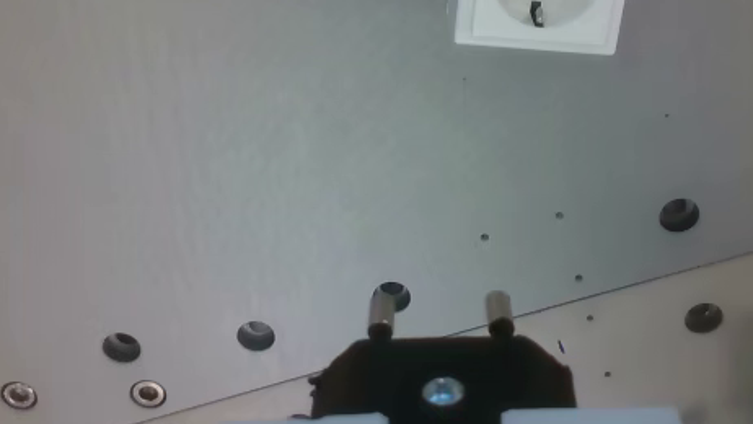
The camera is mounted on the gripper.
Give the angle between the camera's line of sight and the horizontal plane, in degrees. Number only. 60
